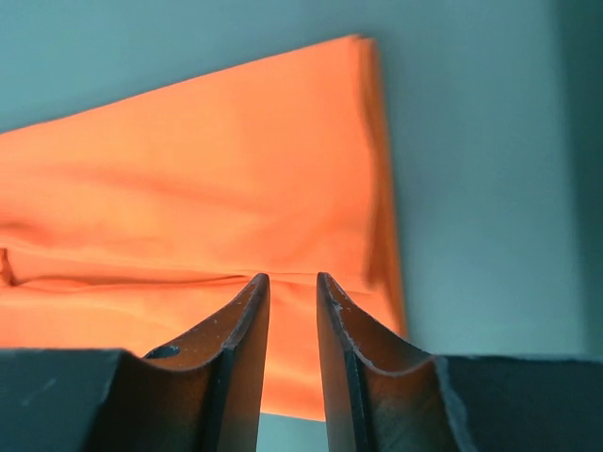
Please report the left/right offset of the orange cloth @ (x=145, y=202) from the gripper. In inches, please. Return JSON. Use signs: + is right.
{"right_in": -4.2}
How far is the orange cloth in front of your fingers, counting only the direction they point? In inches, please. Return JSON.
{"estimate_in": 3.9}
